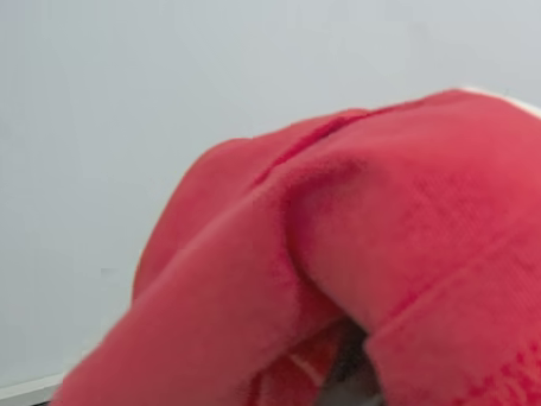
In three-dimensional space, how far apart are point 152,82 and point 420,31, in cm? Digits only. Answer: 29.7
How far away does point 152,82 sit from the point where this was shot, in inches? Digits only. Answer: 22.8
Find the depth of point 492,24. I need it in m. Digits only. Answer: 0.681
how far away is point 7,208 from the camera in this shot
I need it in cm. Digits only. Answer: 58.6
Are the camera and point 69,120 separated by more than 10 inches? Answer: yes
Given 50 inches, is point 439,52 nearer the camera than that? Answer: yes
